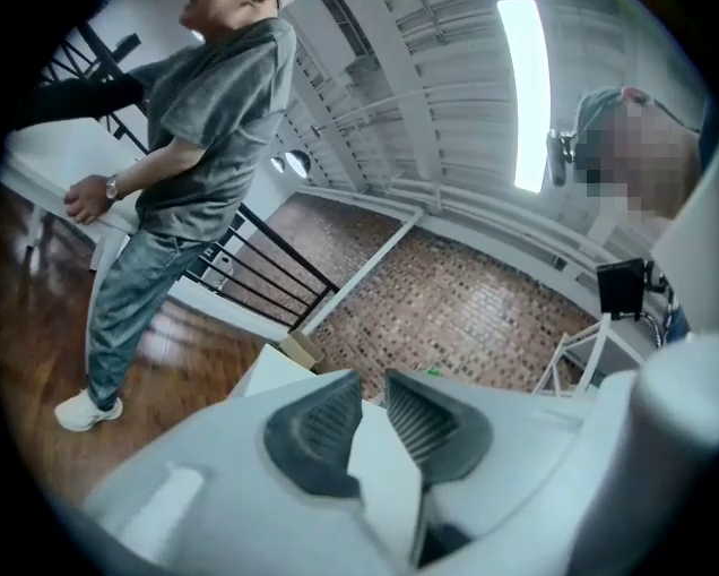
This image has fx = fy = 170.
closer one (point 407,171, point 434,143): Point 434,143.
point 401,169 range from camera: 205 centimeters.
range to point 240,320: 144 centimeters.
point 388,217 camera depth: 238 centimeters.
